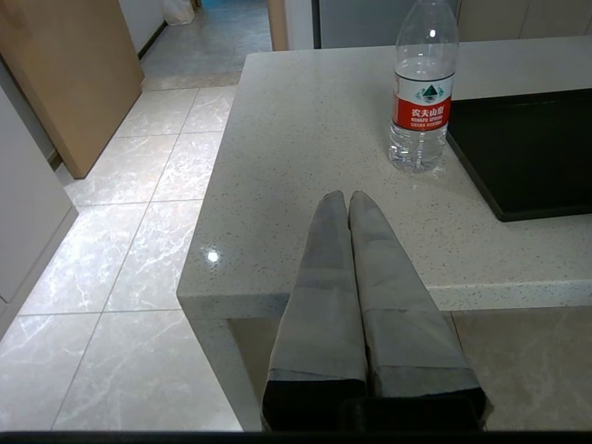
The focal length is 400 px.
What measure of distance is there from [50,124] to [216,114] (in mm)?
1023

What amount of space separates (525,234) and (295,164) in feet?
0.932

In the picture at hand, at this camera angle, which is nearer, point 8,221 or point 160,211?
point 8,221

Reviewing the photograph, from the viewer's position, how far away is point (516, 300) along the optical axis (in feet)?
1.224

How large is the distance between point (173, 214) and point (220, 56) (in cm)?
220.5

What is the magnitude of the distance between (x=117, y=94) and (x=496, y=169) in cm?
276.4

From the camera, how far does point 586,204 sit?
0.415 m

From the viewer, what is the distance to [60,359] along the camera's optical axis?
137.6 cm

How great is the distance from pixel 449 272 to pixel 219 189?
0.933 feet

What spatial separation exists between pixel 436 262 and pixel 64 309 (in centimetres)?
155.6

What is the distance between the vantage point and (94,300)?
155.7cm

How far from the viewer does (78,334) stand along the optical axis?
1.449 m

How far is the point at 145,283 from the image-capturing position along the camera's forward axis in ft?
5.256

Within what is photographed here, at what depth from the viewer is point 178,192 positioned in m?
2.057

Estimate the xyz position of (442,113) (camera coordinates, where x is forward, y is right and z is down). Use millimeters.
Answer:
(440, 164, -121)

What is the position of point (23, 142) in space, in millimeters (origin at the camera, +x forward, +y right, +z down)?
(1619, -1080, -314)

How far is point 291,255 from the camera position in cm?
40.7

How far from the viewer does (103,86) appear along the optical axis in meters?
2.522

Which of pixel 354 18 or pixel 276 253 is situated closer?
pixel 276 253

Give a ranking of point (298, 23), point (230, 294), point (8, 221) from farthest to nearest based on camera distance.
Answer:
point (298, 23) → point (8, 221) → point (230, 294)

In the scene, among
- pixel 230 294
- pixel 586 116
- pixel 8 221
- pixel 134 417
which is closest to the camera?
pixel 230 294

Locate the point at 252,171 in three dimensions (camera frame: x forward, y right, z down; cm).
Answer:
(52.3, -5.5, -6.5)

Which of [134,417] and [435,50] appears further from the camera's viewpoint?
[134,417]
